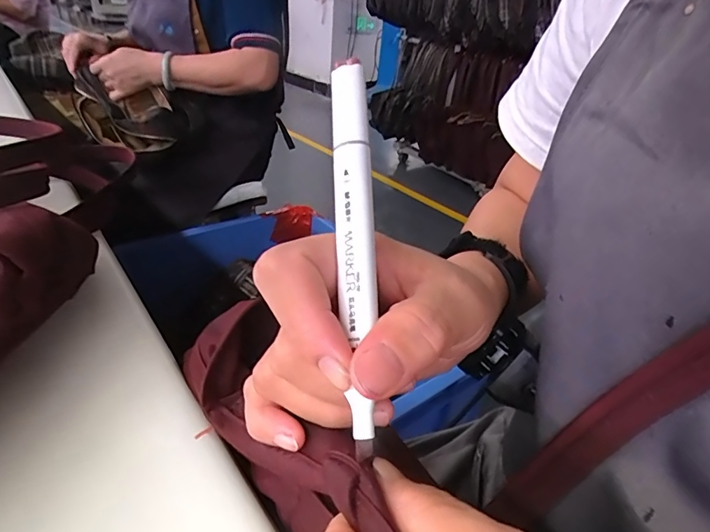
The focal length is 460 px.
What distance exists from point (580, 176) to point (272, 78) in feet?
2.900

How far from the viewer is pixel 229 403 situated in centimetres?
19.7

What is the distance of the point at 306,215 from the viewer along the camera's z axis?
1.146 meters

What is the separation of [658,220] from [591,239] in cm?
2.6

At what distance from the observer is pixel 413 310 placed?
14.1 cm

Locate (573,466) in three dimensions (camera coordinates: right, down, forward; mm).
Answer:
(85, 78, 181)

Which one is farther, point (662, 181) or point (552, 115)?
point (552, 115)

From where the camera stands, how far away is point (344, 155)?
0.520ft

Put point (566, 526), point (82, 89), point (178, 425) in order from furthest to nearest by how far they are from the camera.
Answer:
1. point (82, 89)
2. point (178, 425)
3. point (566, 526)

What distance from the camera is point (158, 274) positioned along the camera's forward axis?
101.3 cm

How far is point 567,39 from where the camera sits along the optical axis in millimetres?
246

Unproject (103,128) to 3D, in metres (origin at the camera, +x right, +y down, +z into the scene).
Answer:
(-0.538, -0.294, 0.990)

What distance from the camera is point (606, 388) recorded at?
166 mm

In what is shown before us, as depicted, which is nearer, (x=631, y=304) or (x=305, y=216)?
(x=631, y=304)

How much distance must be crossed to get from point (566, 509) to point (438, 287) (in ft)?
0.355

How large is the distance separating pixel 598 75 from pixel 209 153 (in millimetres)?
978

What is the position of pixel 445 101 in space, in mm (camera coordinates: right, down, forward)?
(425, -773, 2170)

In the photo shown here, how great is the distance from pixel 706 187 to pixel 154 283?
1032mm

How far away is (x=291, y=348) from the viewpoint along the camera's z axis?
5.64 inches

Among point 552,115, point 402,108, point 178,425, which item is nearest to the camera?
point 178,425

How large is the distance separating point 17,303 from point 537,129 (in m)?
0.291

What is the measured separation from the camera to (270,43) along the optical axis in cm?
89.1

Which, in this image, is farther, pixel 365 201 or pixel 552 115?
pixel 552 115
